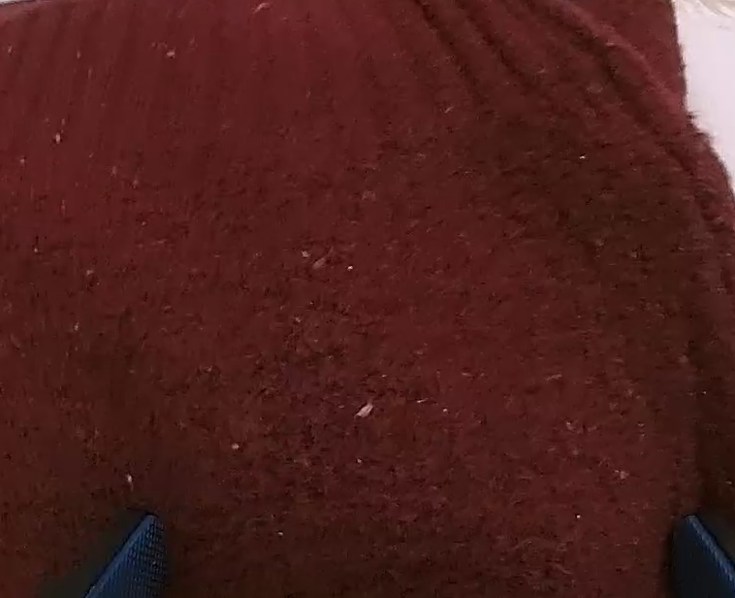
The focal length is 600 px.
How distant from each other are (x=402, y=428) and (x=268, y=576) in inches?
1.44

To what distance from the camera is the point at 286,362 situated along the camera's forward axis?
11.2cm

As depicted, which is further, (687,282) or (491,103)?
(491,103)

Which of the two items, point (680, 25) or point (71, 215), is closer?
point (71, 215)

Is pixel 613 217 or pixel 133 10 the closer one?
pixel 613 217

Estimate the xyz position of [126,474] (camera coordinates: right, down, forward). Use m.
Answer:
(-0.048, 0.033, 0.107)

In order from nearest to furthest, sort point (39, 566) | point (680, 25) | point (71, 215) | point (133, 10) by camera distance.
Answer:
point (39, 566), point (71, 215), point (133, 10), point (680, 25)

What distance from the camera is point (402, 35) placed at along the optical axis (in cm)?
14.8

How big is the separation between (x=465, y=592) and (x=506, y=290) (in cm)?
5.9

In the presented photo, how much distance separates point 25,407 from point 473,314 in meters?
0.097

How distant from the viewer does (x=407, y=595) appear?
9.5 centimetres

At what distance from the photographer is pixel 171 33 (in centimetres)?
15.2

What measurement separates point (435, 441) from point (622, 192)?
2.59 inches

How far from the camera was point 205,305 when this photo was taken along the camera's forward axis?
4.64 inches

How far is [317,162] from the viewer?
0.132m

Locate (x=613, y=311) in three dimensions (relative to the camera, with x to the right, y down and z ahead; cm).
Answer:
(4.9, 0.2, 11.3)

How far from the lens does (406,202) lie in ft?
0.416

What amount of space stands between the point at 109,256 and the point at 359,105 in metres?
0.067

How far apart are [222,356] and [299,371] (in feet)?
0.051

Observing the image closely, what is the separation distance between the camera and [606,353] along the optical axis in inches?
4.35

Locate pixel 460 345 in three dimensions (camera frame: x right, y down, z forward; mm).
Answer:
(18, 9, 113)

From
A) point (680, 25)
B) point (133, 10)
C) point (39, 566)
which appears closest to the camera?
point (39, 566)

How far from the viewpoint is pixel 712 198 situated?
11.2 centimetres
